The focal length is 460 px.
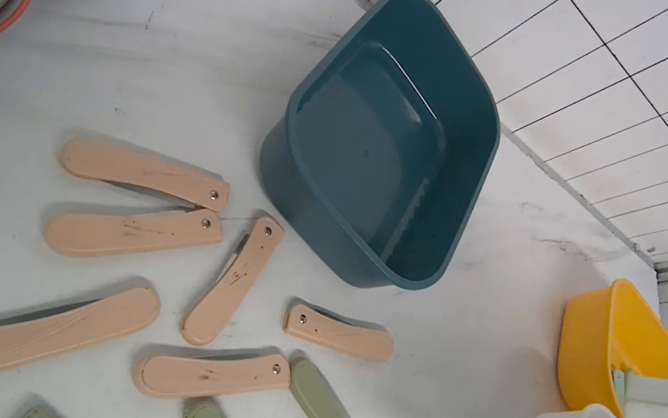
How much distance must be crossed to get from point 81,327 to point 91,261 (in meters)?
0.037

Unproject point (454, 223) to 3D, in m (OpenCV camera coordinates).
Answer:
(0.098, 0.012, 0.379)

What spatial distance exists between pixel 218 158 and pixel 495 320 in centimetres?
32.1

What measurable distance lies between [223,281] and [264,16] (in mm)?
213

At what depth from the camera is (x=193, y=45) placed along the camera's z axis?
342mm

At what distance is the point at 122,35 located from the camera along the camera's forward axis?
310 millimetres

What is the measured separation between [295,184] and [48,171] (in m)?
0.142

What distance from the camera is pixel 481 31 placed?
0.520 meters

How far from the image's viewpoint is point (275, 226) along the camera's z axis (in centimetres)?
33.3

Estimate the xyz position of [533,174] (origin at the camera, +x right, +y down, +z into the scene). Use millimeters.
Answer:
(258, -40, 608)

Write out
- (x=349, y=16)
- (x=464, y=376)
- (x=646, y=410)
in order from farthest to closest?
(x=349, y=16) > (x=464, y=376) > (x=646, y=410)

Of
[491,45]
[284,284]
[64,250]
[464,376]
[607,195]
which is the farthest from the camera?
[607,195]

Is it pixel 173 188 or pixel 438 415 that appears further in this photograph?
pixel 438 415

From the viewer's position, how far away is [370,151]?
423 mm

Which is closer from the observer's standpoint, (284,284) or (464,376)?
(284,284)

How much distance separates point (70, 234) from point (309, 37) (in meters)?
0.255

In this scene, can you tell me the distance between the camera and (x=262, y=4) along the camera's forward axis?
1.287 feet

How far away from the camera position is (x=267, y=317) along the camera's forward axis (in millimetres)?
320

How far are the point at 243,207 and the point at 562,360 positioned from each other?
40.2 cm

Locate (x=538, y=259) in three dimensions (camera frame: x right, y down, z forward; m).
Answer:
(0.248, 0.059, 0.561)

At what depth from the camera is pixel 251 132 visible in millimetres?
352

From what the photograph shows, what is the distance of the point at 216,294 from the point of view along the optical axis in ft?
0.955

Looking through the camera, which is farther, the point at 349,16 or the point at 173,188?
the point at 349,16
